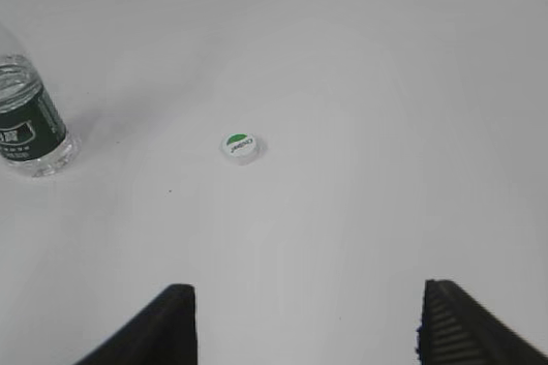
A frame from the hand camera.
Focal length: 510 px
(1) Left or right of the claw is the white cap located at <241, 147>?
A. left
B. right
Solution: A
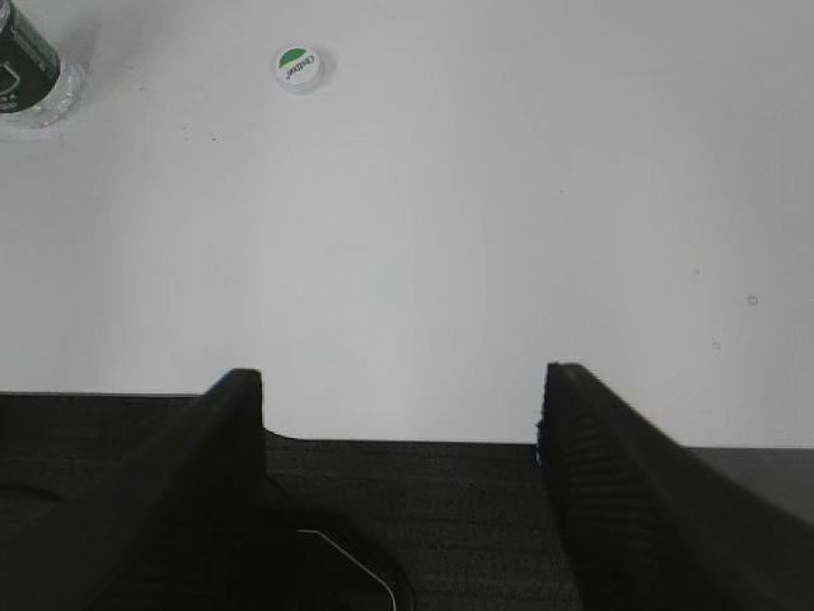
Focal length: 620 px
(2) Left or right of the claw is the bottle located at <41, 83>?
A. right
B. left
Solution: B
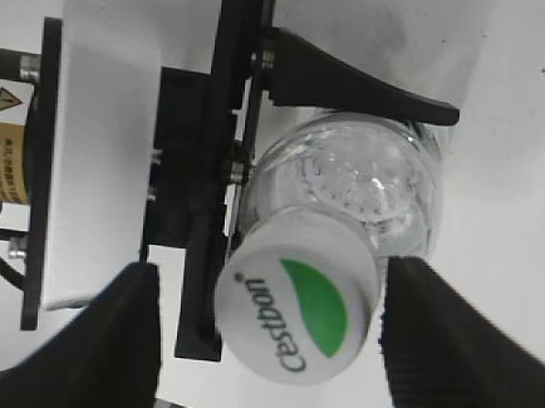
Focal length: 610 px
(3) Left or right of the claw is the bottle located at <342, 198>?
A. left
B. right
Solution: B
